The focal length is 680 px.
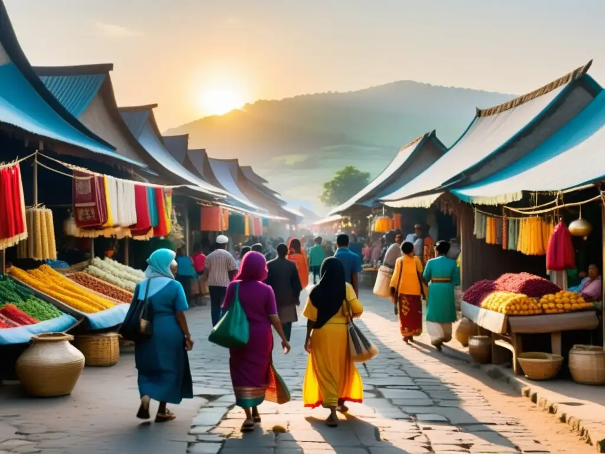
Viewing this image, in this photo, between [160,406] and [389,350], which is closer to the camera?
[160,406]

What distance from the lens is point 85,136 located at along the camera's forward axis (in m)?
12.9

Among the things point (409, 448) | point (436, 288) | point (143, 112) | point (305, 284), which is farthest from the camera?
point (143, 112)

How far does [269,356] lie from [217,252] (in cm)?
631

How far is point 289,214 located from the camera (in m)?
54.3

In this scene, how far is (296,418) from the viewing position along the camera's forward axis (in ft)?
21.7

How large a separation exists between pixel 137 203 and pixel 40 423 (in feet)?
21.3

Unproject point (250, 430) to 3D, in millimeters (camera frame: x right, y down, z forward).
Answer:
(-458, 1805, 6059)

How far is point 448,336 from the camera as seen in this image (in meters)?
10.9

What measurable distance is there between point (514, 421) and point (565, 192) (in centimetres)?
337

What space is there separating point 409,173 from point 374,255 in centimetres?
396

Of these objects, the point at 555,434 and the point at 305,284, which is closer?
the point at 555,434

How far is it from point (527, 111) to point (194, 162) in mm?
20013

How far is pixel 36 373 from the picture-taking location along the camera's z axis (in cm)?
720

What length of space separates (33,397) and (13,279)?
253cm

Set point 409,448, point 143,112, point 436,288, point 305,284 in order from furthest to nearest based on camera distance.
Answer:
point 143,112 → point 305,284 → point 436,288 → point 409,448

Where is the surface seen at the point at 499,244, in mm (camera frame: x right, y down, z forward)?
(4020, 356, 13938)

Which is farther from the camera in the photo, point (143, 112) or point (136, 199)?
point (143, 112)

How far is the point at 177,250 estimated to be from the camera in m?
17.0

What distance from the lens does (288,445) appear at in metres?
5.58

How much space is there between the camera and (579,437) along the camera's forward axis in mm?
6027

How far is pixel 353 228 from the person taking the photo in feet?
127

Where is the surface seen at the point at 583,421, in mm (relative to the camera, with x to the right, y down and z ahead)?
(2522, 1742, 6133)
